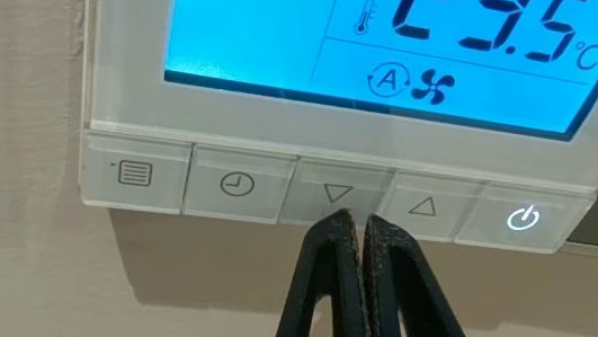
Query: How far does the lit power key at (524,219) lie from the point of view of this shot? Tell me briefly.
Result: 0.130 metres or so.
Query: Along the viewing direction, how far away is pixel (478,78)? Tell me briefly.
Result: Maybe 0.110 metres.
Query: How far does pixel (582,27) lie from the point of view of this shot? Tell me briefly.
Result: Roughly 0.106 metres from the viewpoint.
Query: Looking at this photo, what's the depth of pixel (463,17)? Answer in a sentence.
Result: It's about 0.104 metres away.
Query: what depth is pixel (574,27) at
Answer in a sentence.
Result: I'd estimate 0.106 metres.
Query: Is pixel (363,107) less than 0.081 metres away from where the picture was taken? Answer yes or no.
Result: no
